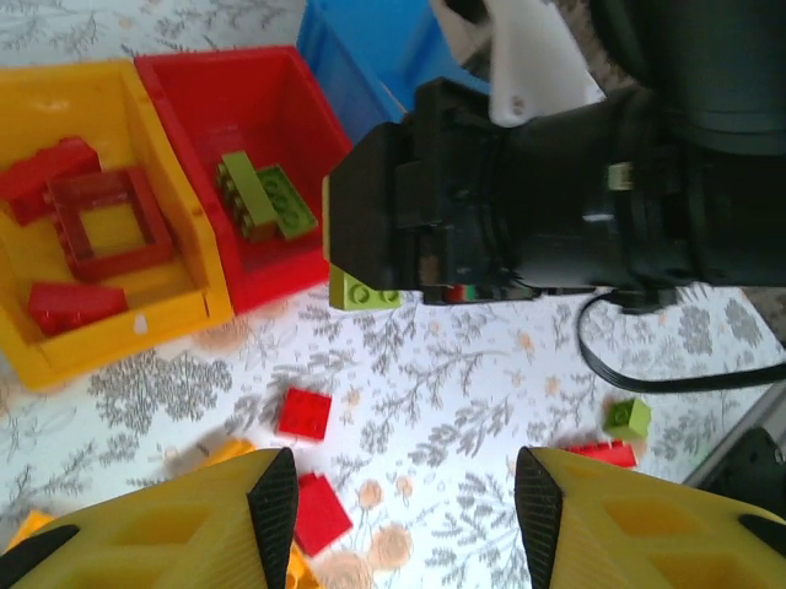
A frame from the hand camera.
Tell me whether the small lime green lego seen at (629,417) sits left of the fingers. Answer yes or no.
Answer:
no
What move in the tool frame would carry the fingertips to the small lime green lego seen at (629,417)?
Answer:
The gripper should go 202mm right, 209mm down and 262mm forward.
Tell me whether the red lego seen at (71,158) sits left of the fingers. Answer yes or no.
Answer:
yes
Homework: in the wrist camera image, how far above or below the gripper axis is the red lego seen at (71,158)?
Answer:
Looks like 16mm up.
